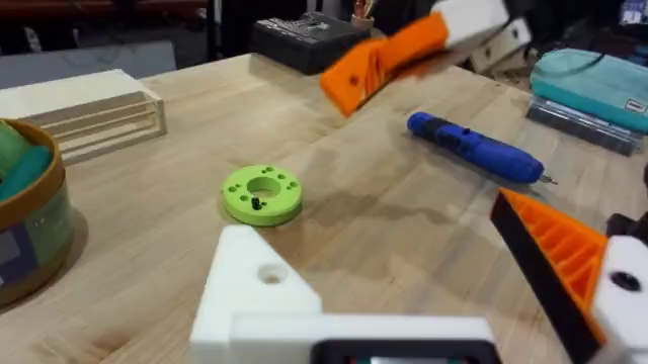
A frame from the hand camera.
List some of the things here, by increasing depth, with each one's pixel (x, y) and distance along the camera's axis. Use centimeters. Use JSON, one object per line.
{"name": "brown round container", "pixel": [36, 234], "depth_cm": 26.8}
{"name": "green round disc", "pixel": [265, 195], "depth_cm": 42.8}
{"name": "blue electric screwdriver", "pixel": [509, 163], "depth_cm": 51.1}
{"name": "clear plastic case", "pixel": [590, 128], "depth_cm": 68.0}
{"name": "teal pencil case", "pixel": [612, 89], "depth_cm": 68.2}
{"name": "black box", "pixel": [310, 44], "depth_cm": 70.3}

